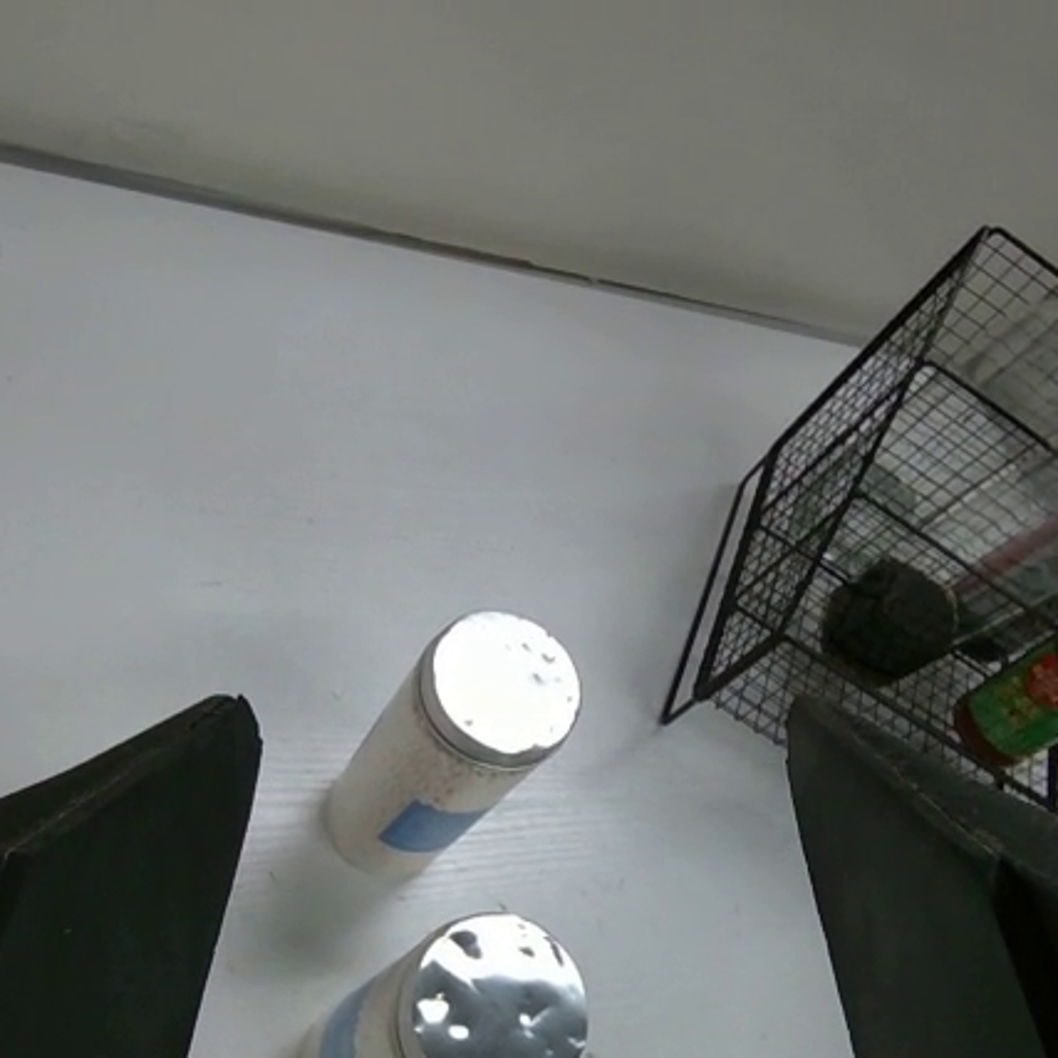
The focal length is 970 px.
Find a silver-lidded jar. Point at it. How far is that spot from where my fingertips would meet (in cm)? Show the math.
Where the fingertips would meet: pixel (518, 714), depth ~ 14.9 cm
Silver-lidded jar: pixel (486, 704), depth ~ 33.1 cm
Ahead = object depth - fingertip depth = 33.1 - 14.9 = 18.2 cm
Right of the fingertips ~ -1.8 cm
Down from the fingertips ~ 1.6 cm
Total distance = sqrt(ahead**2 + right**2 + down**2) = sqrt(18.2**2 + (-1.8)**2 + 1.6**2) = 18.4 cm
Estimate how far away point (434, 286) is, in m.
0.649
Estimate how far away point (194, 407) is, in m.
0.516
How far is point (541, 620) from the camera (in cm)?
54.6
